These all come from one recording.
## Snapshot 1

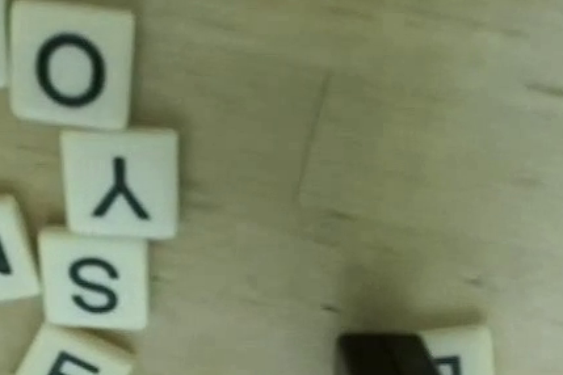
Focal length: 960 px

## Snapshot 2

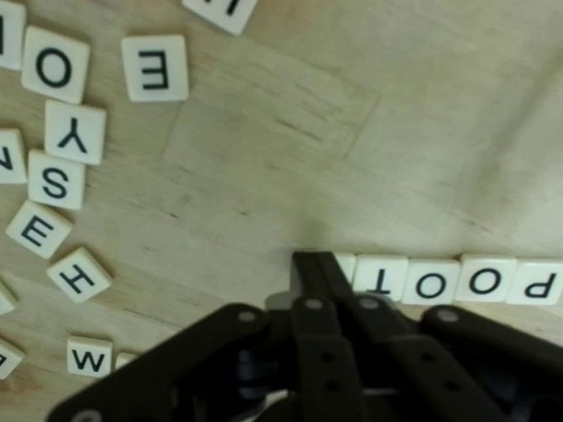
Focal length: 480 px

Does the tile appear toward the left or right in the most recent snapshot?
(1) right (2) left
2
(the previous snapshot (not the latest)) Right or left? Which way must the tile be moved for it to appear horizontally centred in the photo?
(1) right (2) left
1
